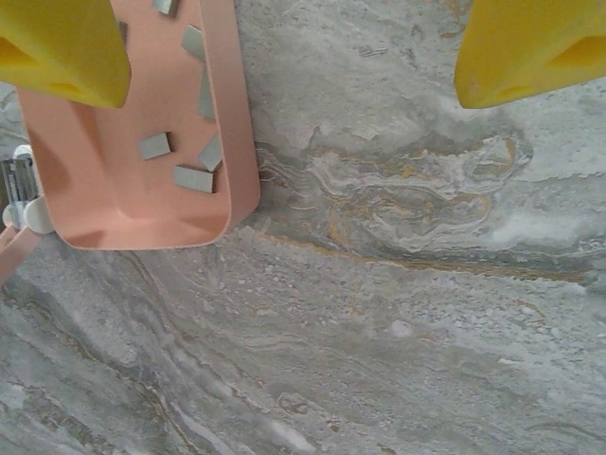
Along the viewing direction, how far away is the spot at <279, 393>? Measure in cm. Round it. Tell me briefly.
Roughly 24 cm.
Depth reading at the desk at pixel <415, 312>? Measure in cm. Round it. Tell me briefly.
About 20 cm from the camera.
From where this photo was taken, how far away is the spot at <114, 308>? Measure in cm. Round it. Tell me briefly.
Maybe 29 cm.
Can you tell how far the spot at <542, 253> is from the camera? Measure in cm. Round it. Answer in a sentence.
It's roughly 17 cm from the lens.
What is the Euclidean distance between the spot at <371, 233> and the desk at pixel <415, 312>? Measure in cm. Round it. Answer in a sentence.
My estimate is 5 cm.
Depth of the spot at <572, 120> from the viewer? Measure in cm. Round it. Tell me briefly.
Around 15 cm.
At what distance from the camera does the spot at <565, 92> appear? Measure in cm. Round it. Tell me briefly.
15 cm from the camera.
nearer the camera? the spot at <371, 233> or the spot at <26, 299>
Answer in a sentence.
The spot at <371, 233> is closest.
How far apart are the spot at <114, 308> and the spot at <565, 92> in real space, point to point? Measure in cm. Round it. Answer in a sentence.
The distance is about 31 cm.
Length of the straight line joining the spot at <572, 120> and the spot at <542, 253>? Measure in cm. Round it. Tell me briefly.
About 6 cm, straight-line.
